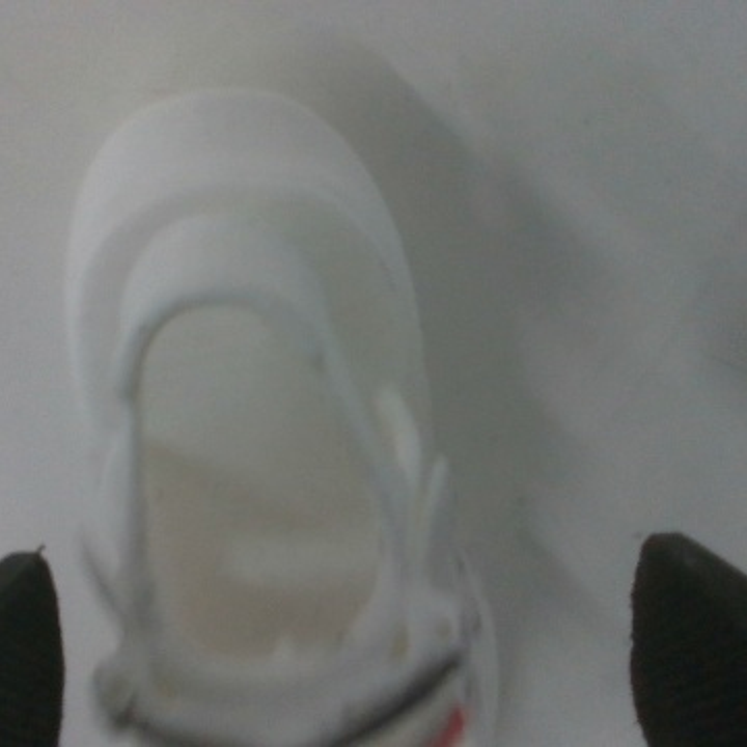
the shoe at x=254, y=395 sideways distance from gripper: Left: 14 millimetres.
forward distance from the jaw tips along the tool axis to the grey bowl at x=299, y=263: Not in view.
